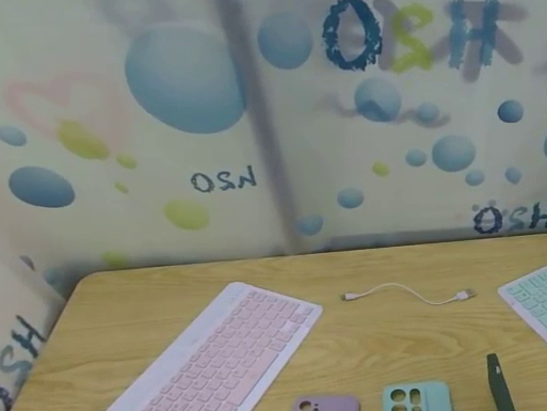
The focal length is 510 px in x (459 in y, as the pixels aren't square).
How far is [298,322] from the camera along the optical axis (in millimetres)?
655

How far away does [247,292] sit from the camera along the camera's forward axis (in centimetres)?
71.4

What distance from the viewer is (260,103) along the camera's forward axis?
62.9 centimetres

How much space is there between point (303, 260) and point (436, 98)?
32.1cm

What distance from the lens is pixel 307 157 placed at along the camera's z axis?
0.686 metres

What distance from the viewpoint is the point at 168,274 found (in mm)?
794

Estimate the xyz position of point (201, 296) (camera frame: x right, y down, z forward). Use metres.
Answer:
(-0.094, 0.136, 0.729)

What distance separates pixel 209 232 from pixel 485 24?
0.463 meters

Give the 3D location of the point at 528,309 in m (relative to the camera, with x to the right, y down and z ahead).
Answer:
(0.316, 0.144, 0.580)

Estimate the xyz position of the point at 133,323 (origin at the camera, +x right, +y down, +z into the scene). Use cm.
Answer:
(-17.3, 16.9, 71.1)

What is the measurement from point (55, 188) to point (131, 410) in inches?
12.44

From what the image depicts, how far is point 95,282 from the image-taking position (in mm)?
805

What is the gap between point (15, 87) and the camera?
2.134ft

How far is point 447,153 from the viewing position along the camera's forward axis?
665mm

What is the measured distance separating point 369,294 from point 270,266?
0.543 ft

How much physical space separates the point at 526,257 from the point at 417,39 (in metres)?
0.370

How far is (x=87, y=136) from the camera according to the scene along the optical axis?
0.673 metres

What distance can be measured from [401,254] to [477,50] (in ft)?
1.075
